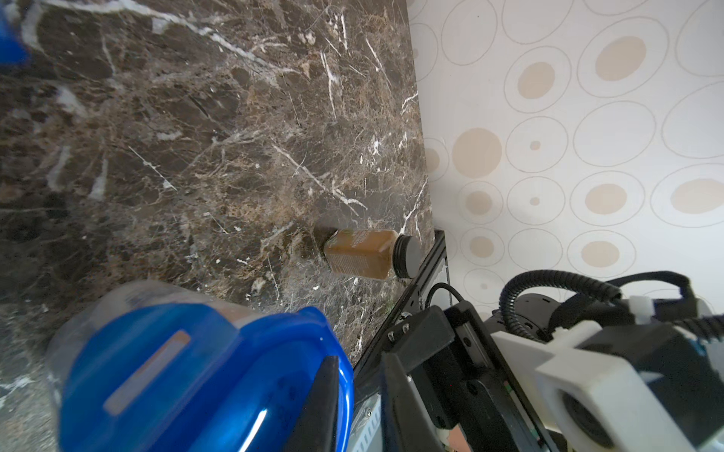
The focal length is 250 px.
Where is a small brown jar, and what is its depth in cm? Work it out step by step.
Location: (368, 253)
Endpoints: (324, 253), (421, 255)
Span in pixels = √((421 - 324)² + (255 - 253)²) = 97 px
Physical span ≈ 11.2 cm
Distance = focal length · physical span / span in pixels = 250 · 11.2 / 97 = 28.9 cm
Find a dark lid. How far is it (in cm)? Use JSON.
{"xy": [405, 253], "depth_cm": 25.0}
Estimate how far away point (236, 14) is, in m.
0.21
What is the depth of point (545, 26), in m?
0.45
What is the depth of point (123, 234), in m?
0.16
